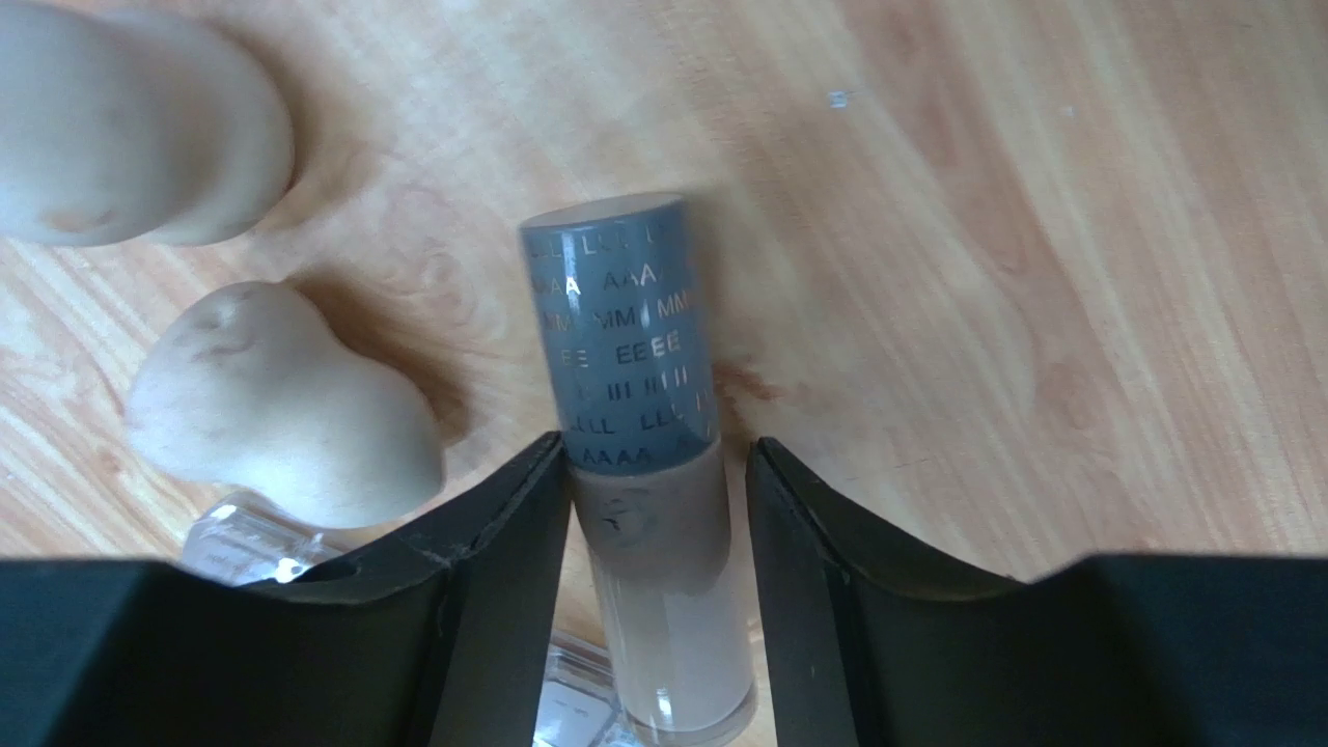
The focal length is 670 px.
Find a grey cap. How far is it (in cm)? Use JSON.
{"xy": [615, 288], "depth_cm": 11.4}
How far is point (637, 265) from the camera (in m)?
0.113
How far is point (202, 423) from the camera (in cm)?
10.9
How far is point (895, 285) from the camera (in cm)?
13.8
